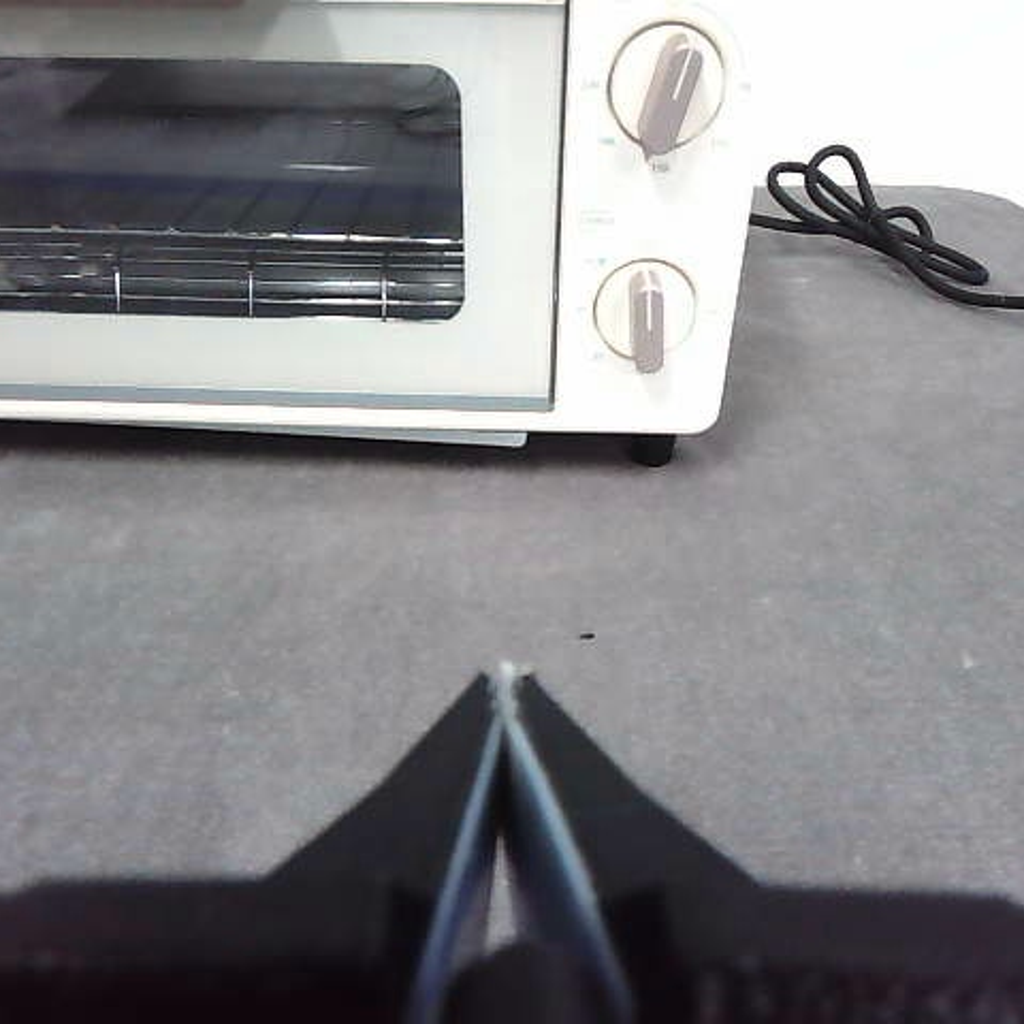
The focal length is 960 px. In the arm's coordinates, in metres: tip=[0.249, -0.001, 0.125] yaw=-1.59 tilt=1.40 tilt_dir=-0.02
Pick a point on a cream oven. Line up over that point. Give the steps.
Cream oven: at (336, 272)
Going straight down, the gripper lands: below the picture
Gap right in the picture ~ -0.063 m
Gap up in the picture ~ 0.238 m
Picture right, in the arm's axes = (cos(yaw), sin(yaw)) = (cos(-1.59), sin(-1.59)) = (-0.019, -1.000)
Picture up, in the arm's axes = (-sin(yaw), cos(yaw)) = (1.000, -0.019)
Move = gap right * picture right + gap up * picture up = -0.063 * (-0.019, -1.000) + 0.238 * (1.000, -0.019) = (0.239, 0.058) m
Goal = tip + move = (0.249, -0.001) + (0.239, 0.058) = (0.488, 0.057) m
Distance to move = sqrt(0.239**2 + 0.058**2) = 0.246 m
Lined up before the move (within 0.02 m)? 0.246 >= 0.02, so no
